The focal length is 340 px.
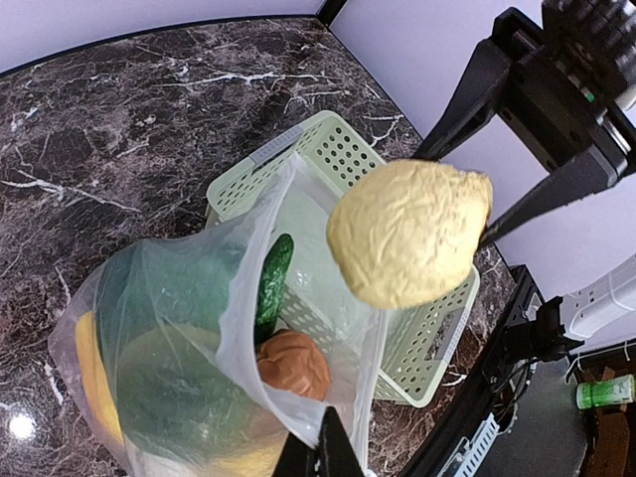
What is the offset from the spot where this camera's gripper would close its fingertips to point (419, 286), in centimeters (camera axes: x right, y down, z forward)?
(4.3, -3.5, 4.4)

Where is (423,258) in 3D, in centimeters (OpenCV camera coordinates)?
(4.6, 0.8, 13.1)

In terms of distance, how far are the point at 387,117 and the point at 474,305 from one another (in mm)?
367

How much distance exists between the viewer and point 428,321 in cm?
40.3

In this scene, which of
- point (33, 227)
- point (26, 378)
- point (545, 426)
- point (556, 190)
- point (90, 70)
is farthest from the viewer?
point (545, 426)

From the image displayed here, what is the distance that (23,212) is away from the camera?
0.861 feet

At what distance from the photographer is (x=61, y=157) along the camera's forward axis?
11.82 inches

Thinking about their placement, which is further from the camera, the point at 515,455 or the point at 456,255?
the point at 515,455

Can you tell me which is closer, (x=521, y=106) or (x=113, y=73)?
(x=521, y=106)

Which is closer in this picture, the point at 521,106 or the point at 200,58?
the point at 521,106

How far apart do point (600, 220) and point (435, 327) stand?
17.64 inches

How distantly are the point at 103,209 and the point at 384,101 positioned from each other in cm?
52.4

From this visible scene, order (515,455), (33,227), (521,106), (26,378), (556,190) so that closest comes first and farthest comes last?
(556,190), (521,106), (26,378), (33,227), (515,455)

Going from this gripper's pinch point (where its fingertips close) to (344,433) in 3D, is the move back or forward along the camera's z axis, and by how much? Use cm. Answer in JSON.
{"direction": "back", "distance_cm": 1.8}

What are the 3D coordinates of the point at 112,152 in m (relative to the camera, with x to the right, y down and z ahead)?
(-0.222, -0.099, 0.333)

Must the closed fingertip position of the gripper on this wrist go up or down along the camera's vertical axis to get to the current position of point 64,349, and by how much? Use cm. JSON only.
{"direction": "down", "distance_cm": 4.2}

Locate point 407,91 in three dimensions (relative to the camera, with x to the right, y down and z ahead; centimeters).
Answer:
(21.1, -31.7, 66.4)

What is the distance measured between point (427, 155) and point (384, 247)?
60mm

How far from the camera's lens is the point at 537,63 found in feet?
0.386

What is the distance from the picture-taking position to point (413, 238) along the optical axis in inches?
5.16

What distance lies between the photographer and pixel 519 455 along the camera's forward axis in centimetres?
43.8

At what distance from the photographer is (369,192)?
0.143m

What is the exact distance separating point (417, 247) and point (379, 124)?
1.615 ft

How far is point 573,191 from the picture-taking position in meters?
0.117

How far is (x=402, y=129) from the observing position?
60.2 centimetres

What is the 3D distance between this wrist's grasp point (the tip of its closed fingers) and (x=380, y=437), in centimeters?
32.5

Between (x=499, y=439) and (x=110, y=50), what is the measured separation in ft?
2.764
